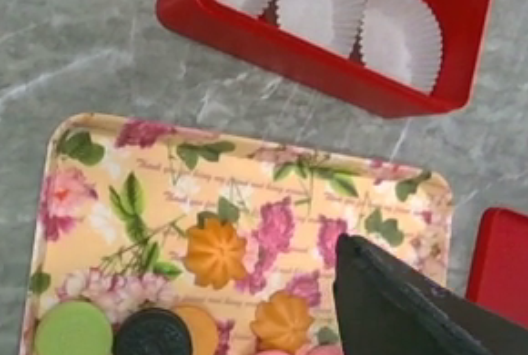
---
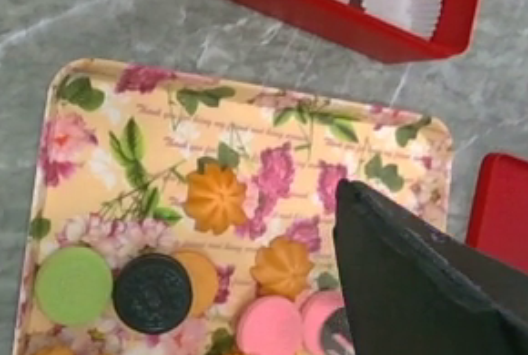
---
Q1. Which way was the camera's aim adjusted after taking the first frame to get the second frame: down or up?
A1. Down.

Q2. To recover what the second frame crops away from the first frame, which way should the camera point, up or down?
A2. Up.

